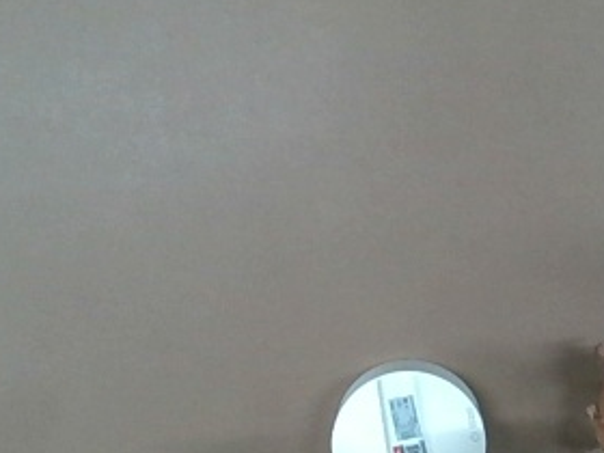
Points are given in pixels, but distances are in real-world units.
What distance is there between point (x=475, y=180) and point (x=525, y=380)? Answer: Close to 16.3 cm.
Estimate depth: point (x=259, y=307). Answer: I'd estimate 66.1 cm.
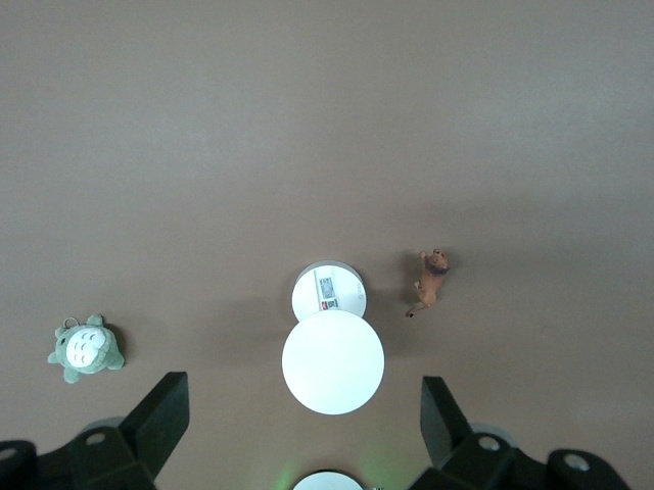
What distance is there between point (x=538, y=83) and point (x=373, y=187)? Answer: Close to 29.2 cm.
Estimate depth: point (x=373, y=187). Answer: I'd estimate 62.5 cm.
